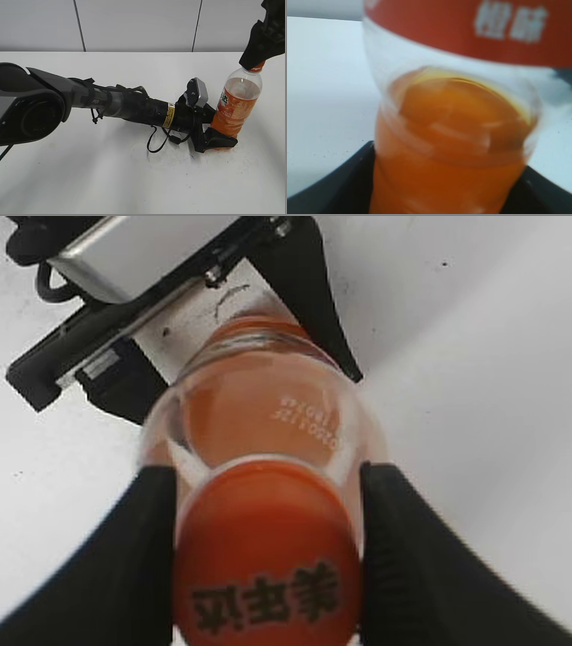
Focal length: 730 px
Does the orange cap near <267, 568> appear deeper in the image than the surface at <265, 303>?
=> No.
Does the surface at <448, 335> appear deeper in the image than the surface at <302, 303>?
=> Yes.
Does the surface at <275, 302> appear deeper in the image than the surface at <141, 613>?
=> Yes.
